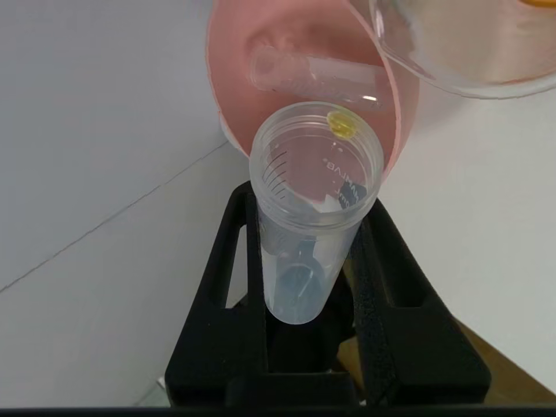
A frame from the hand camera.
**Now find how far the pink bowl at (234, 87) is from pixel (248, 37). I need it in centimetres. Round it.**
Approx. 4 centimetres.

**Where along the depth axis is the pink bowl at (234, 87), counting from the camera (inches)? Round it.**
Approx. 11 inches.

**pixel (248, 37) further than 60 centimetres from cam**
No.

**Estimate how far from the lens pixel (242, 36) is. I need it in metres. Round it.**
Approx. 0.26 metres.

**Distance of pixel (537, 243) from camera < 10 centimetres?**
No.

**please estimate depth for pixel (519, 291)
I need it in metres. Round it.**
Approx. 0.29 metres.

